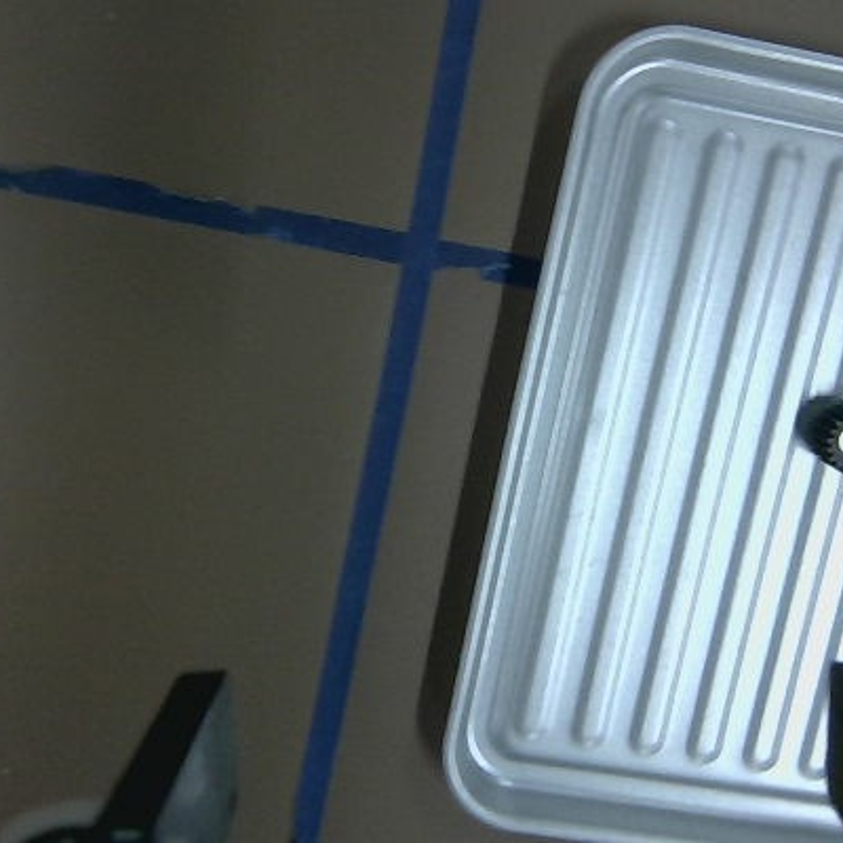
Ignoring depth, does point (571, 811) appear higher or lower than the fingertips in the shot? Lower
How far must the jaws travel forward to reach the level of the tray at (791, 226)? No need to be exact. 0.16 m
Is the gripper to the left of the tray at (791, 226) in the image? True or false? True
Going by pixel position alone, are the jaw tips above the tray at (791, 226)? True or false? False
